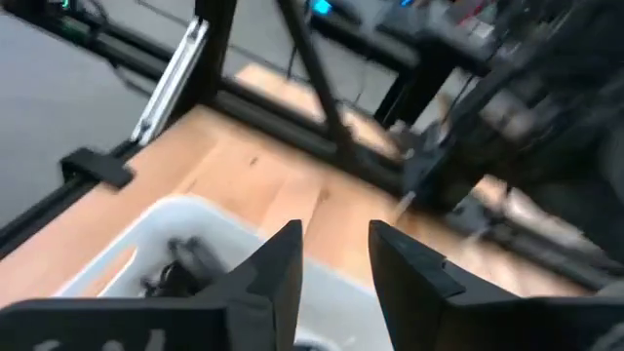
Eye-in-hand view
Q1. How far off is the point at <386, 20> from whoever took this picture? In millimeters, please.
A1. The depth is 785 mm.

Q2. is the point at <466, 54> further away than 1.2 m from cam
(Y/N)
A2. N

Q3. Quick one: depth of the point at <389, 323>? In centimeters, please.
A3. Somewhere near 8.8 cm.

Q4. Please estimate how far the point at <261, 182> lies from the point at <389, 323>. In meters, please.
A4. About 0.284 m, straight-line.

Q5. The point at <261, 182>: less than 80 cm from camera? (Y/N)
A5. Y

